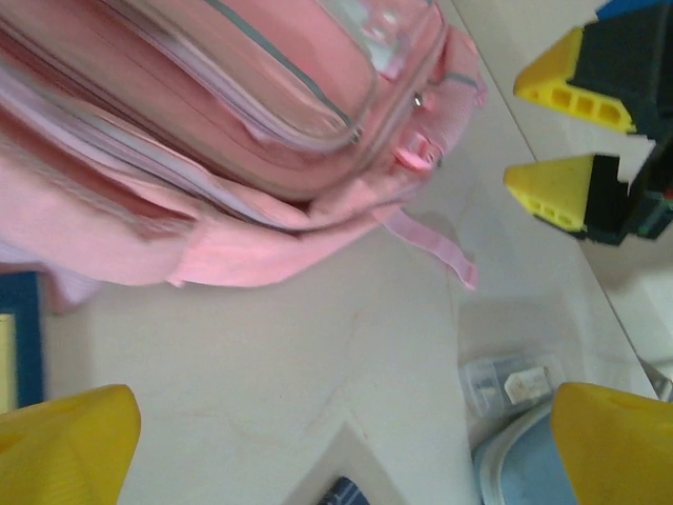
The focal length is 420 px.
The distance from the camera to point 409,274 is 334 millimetres.
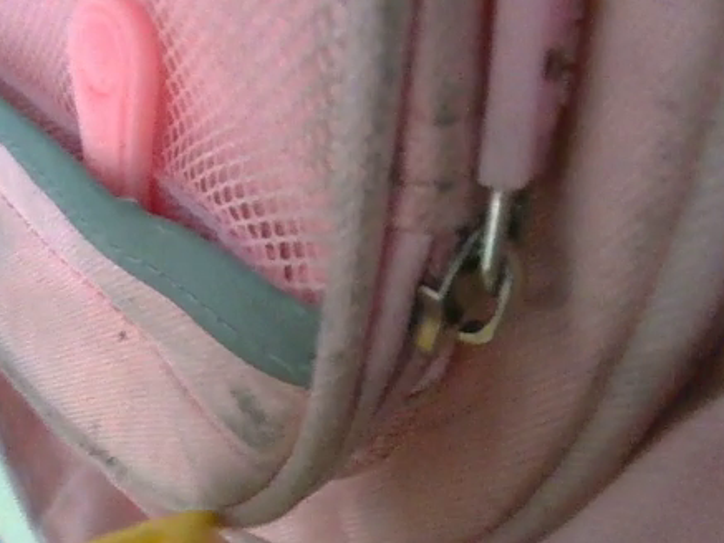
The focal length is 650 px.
The distance from the camera to point 516,326 is 85 millimetres.
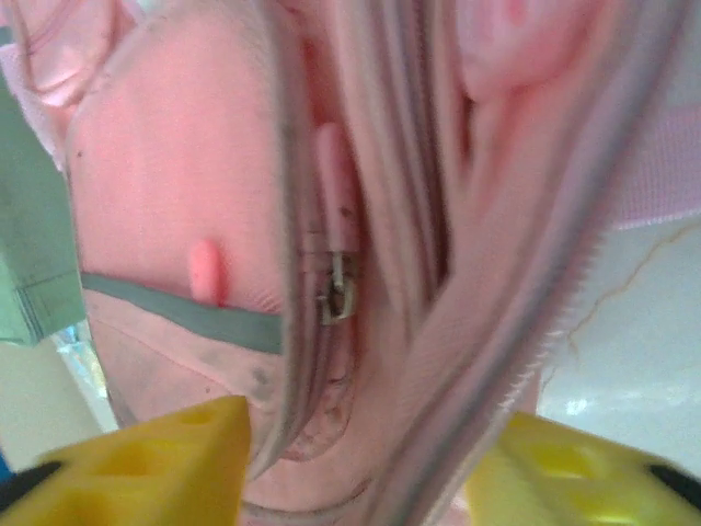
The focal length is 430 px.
The distance from the camera to point 170,462 is 69 millimetres.
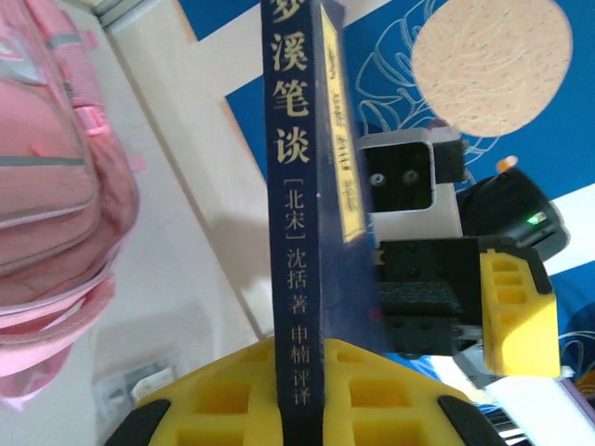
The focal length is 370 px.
The distance from the camera to point 282,373 is 64 millimetres.
